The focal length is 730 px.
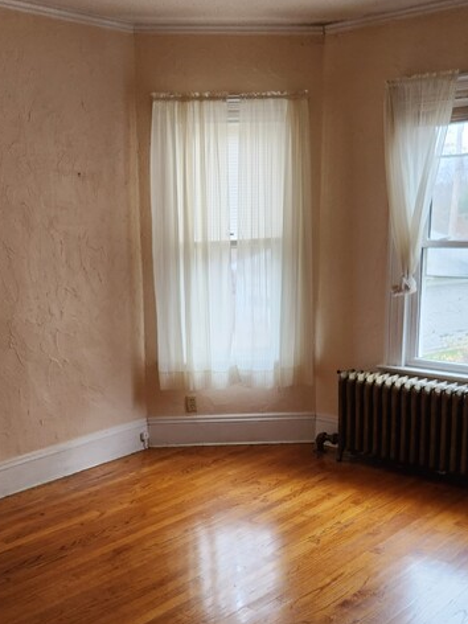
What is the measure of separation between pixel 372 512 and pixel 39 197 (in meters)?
2.58

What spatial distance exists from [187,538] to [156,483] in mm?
825

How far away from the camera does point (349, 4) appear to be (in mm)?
4371

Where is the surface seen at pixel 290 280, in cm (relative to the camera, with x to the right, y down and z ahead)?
(37, -20, 484)

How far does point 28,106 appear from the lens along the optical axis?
421 centimetres

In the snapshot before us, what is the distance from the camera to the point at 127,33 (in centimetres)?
472

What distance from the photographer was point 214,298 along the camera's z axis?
4.82m

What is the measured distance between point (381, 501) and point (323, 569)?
926mm

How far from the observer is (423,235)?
4.47 meters

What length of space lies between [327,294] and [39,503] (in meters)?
2.29

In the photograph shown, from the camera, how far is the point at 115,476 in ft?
14.6

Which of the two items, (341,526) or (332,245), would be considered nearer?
(341,526)

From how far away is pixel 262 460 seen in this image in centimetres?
472

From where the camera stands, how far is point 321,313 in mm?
4977

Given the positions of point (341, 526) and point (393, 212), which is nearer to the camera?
point (341, 526)

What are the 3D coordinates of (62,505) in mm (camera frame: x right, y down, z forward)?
(-964, 1090, 3994)

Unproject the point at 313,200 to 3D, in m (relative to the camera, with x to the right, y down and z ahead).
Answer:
(0.52, -0.72, 4.90)

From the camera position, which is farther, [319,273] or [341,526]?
[319,273]

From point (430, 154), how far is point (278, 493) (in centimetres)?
214

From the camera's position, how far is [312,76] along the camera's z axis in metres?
4.84

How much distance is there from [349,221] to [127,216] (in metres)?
1.44
